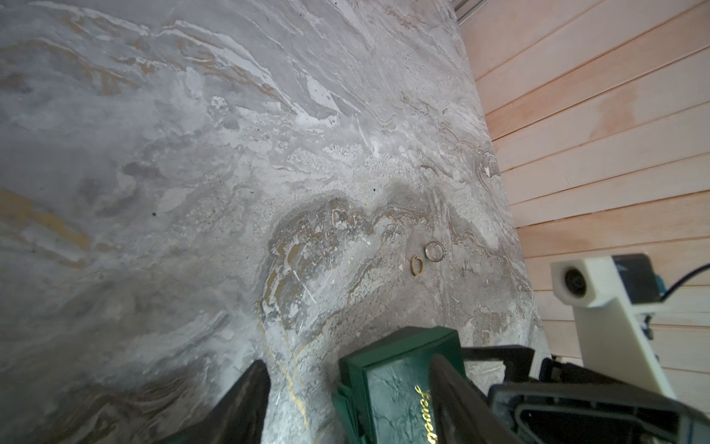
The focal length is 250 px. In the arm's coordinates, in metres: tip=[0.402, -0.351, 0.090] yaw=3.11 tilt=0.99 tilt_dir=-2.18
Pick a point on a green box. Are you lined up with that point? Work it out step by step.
Green box: pixel (392, 383)
Where the gripper would land if lowered vertically: (272, 348)
Offset right in the image ≈ 0.064 m
Offset up in the image ≈ -0.020 m
Image right, in the arm's axes = (cos(yaw), sin(yaw)) = (cos(3.11), sin(3.11)) = (-1.000, 0.032)
Image up, in the arm's axes = (-sin(yaw), cos(yaw)) = (-0.032, -1.000)
Move = offset right · image right + offset up · image up = 0.064 · (-1.000, 0.032) + (-0.020) · (-0.032, -1.000) = (-0.063, 0.022) m
New position = tip + move = (0.402, -0.351) + (-0.063, 0.022) = (0.339, -0.329) m
Distance to move = √((-0.063)² + 0.022²) = 0.067 m
Lined up (within 0.02 m)? 0.067 ≥ 0.02, so no
